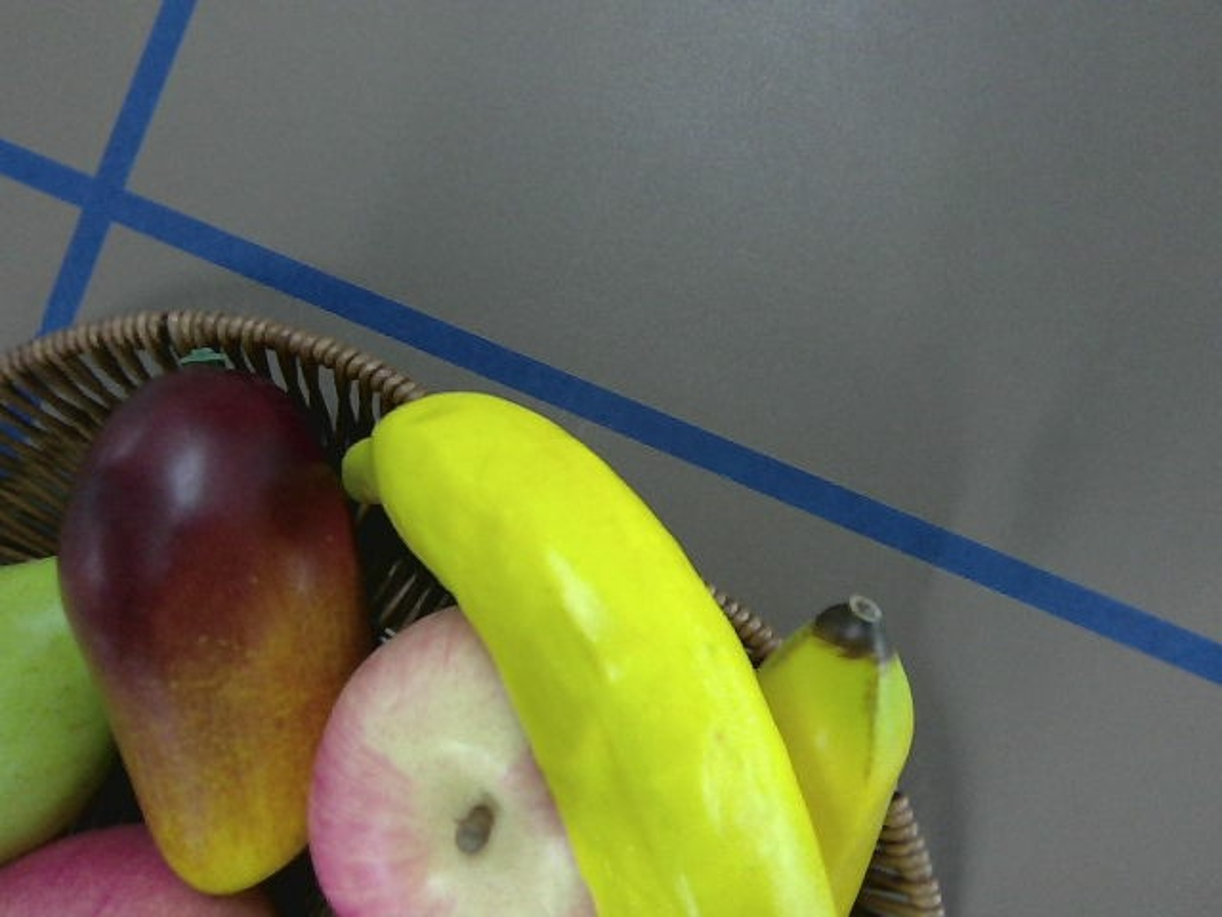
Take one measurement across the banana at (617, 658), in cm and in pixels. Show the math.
Actual size: about 4.1 cm
Opposite edges: (520, 716), (714, 601)
Size in the image = sqrt((714 - 520)^2 + (716 - 601)^2) = 226 px
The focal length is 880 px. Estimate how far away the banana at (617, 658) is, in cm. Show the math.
Distance = focal length * actual size / size in the image = 880 * 4.1 / 226 = 16.0 cm
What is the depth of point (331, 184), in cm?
25.5
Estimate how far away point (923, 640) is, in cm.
24.1
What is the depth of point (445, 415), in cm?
17.3
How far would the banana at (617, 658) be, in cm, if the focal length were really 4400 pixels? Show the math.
Distance = focal length * actual size / size in the image = 4400 * 4.1 / 226 = 79.8 cm
